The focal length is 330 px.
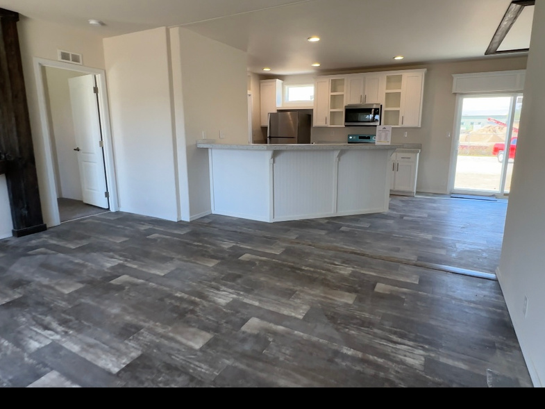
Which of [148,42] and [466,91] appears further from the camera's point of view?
[466,91]

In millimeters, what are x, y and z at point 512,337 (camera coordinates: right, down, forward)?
(1530, 850, 1999)

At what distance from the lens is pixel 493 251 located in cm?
344

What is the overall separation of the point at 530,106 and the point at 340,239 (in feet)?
7.35

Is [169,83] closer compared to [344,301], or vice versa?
[344,301]

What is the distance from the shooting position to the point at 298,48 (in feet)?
17.0

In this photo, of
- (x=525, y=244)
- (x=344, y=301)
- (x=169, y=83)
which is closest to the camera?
(x=525, y=244)

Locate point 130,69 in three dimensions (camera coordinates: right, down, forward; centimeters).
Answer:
(-200, -191, 472)

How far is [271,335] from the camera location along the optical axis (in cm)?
212

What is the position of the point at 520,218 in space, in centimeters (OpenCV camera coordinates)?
(178, 10, 225)

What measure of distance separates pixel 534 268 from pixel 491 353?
56 cm

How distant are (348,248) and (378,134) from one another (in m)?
2.17

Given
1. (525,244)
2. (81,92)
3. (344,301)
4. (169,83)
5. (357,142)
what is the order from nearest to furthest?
(525,244), (344,301), (169,83), (81,92), (357,142)

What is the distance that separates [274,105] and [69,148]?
13.9 ft

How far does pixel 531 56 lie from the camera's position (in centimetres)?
235

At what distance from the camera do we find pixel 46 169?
4.44m

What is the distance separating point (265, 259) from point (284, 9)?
269 centimetres

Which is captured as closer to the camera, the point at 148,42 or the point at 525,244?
the point at 525,244

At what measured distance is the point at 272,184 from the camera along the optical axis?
15.0 feet

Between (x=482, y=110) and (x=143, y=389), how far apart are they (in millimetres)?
7060

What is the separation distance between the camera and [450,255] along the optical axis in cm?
335

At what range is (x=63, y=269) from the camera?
320cm

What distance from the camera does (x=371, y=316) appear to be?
2.29 m
